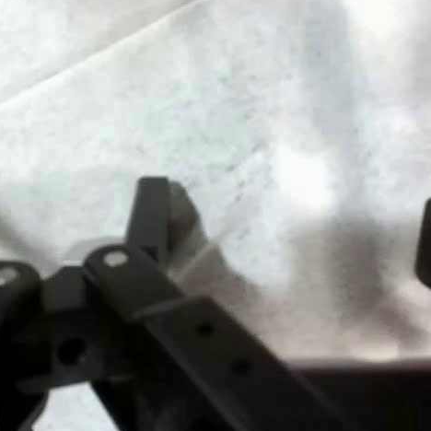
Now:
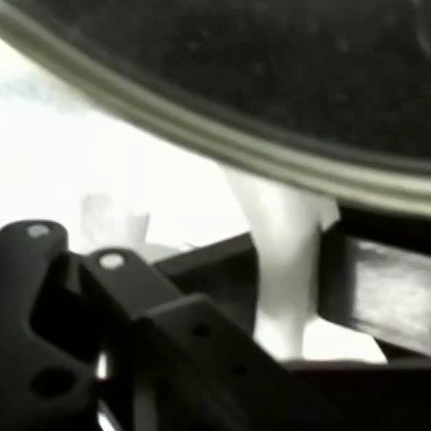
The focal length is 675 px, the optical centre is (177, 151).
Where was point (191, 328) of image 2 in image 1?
on the gripper
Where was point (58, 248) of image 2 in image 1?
on the gripper
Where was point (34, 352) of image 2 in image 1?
on the gripper
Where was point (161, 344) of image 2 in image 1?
on the gripper
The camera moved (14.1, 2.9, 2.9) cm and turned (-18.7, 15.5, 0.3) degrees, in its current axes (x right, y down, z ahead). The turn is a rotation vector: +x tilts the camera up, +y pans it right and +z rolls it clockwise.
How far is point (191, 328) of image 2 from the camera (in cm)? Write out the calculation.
Match in image 1: it moves with the camera, so can't triangulate
Depth by eye ≈ 9.2 cm
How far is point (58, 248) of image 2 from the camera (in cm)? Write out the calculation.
Match in image 1: it moves with the camera, so can't triangulate
Depth by eye ≈ 11.8 cm
